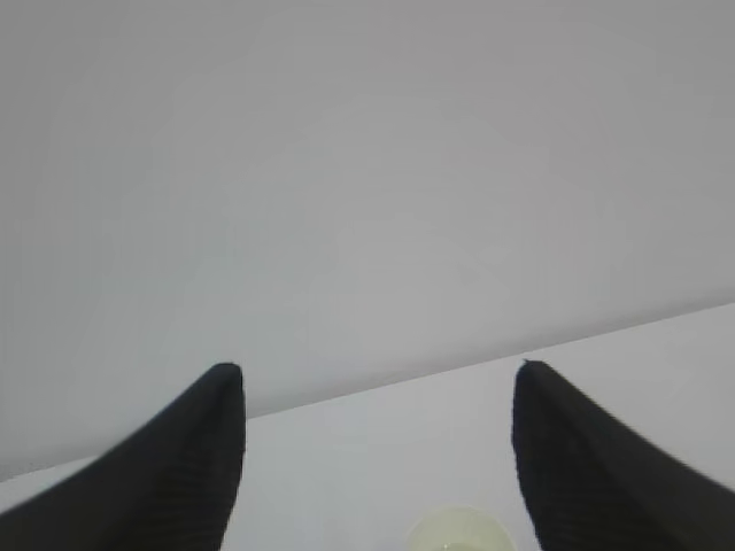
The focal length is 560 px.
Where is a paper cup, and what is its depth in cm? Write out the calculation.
Pixel: (461, 532)
Endpoints: (415, 529), (503, 529)
Apparent size = 503 − 415 = 88 px
Actual size ≈ 5.5 cm
Distance from the camera = focal length × actual size / apparent size = 560 × 5.5 / 88 = 35.0 cm
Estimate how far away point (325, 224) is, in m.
0.516
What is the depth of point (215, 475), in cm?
9.6
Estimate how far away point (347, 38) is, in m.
0.444
